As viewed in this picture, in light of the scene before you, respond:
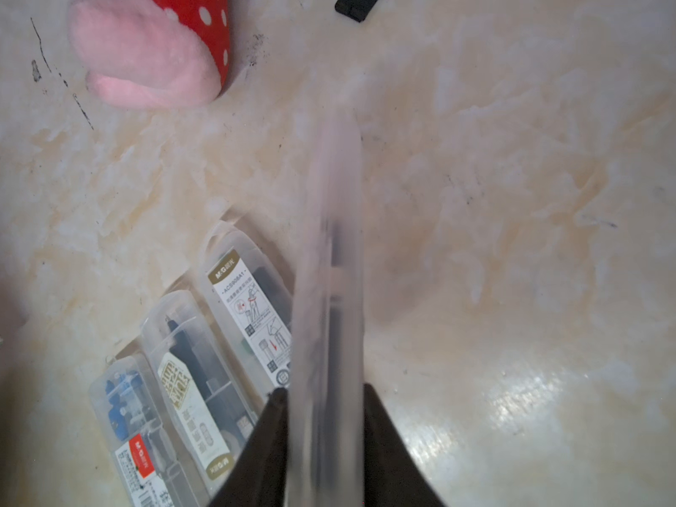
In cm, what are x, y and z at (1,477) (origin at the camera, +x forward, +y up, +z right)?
(22.2, -17.7, -28.6)

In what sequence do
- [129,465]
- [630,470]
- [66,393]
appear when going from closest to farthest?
1. [630,470]
2. [129,465]
3. [66,393]

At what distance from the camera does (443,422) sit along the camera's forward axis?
0.15 m

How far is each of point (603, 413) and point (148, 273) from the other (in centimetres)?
26.8

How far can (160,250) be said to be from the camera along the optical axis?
0.20 metres

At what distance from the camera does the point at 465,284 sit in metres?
0.15

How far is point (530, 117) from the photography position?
149 mm

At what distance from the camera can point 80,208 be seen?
0.22 m

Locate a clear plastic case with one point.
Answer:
(327, 264)

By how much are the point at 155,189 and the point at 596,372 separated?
0.28 meters

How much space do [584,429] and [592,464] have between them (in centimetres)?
1.3

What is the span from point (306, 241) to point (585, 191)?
0.14 meters

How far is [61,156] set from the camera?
23.4cm

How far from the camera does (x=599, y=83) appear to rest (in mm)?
144

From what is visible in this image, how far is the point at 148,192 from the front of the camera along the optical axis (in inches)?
8.05

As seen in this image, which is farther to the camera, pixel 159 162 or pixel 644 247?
pixel 159 162

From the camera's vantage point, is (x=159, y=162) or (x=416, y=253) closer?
(x=416, y=253)

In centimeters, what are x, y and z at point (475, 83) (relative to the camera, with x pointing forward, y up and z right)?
(15.7, 8.5, 7.3)
